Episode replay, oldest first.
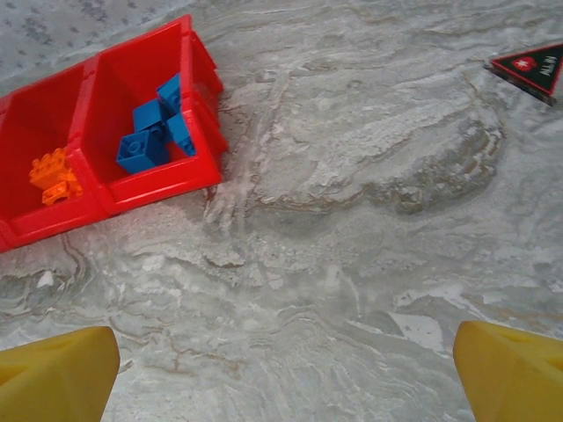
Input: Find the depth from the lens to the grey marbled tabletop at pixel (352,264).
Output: About 26.1 cm.
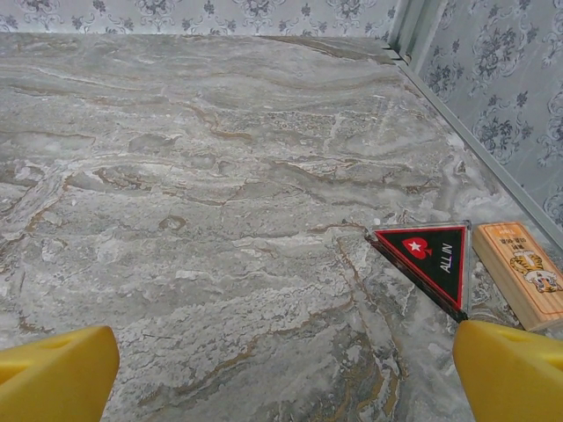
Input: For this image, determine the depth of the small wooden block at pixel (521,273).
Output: About 18.1 cm.
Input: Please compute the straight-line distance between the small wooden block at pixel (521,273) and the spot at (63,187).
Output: About 26.7 cm.
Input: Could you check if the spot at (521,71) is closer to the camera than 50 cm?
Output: Yes.
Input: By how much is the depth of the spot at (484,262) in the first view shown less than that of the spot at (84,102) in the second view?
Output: 3.9 cm.
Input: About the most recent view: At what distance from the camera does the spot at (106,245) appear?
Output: About 18.5 cm.
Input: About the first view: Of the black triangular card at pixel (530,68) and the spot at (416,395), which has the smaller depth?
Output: The spot at (416,395).
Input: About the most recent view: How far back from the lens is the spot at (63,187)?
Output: About 20.9 cm.
